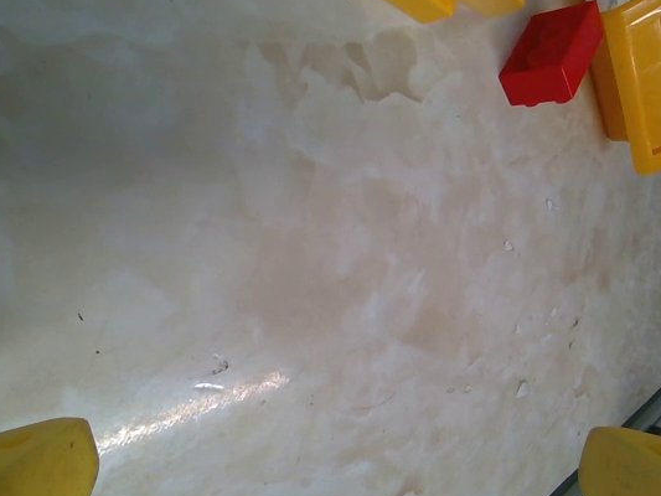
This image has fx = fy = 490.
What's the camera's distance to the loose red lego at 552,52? Approx. 23.3 centimetres
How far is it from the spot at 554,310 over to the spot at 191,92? Approx. 27.2 centimetres
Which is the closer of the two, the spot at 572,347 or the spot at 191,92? The spot at 191,92
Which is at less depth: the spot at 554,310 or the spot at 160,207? The spot at 160,207
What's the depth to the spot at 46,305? Approx. 12.2 centimetres
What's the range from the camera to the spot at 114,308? Approx. 13.3 centimetres
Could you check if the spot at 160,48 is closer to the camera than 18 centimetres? Yes
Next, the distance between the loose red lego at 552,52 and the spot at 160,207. Approx. 19.7 centimetres
